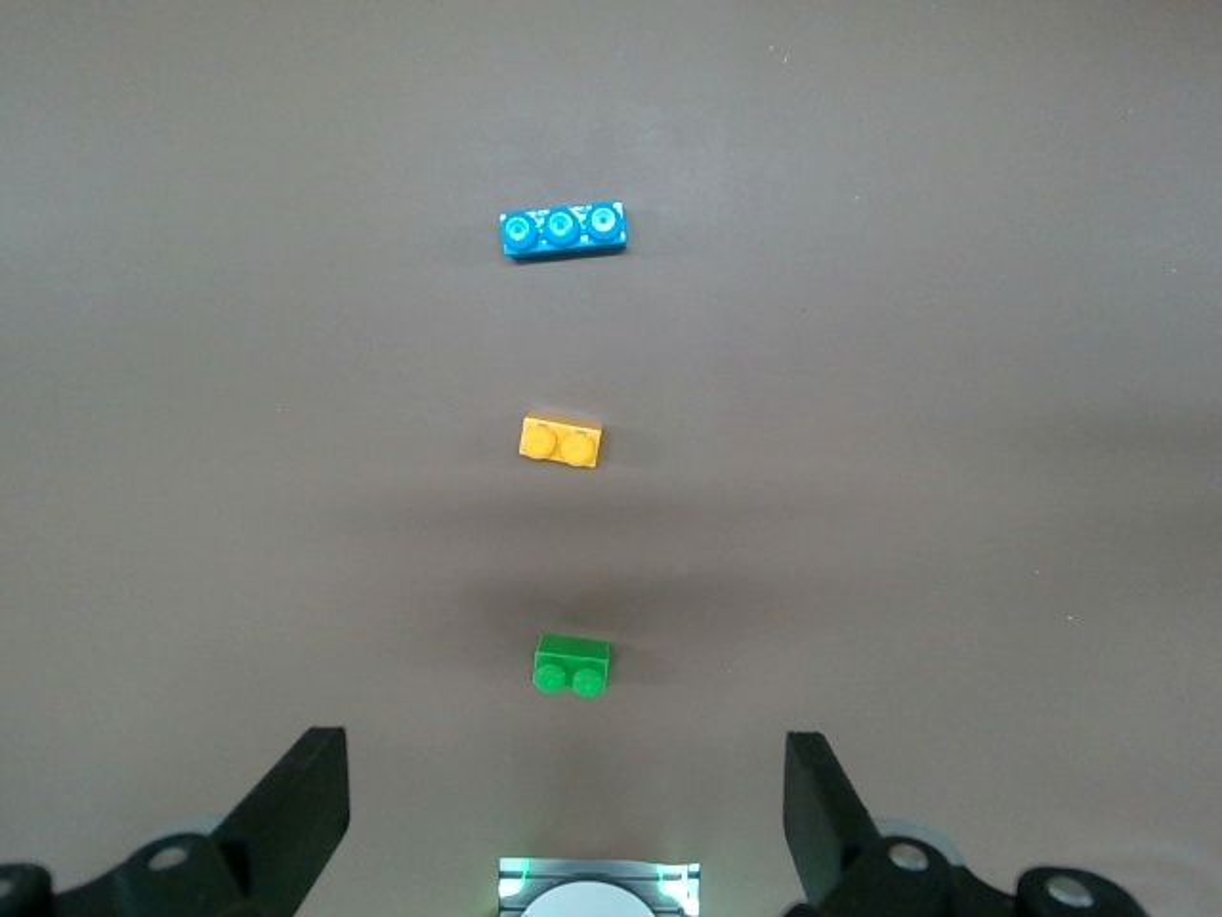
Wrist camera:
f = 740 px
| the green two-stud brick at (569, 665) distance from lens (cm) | 62.7 |
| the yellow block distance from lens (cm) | 59.3 |
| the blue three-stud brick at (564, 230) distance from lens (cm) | 55.3 |
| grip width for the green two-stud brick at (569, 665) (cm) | 6.5 |
